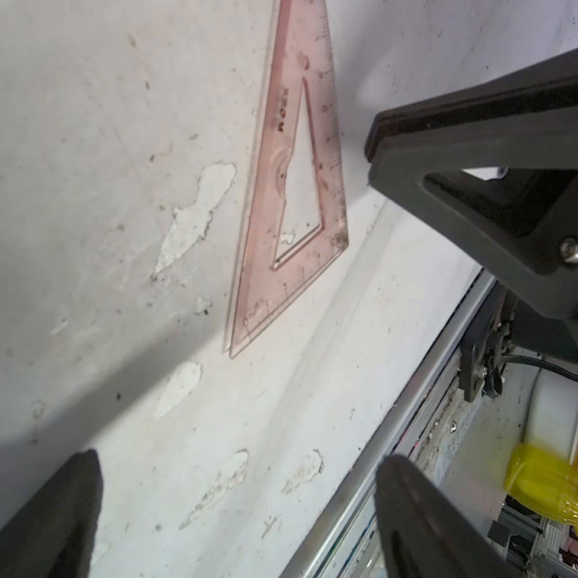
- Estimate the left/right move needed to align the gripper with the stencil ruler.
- 1.7 centimetres to the right
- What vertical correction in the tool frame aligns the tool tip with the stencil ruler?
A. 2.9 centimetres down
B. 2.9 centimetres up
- B
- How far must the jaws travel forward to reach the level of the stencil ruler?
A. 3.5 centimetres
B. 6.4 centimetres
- B
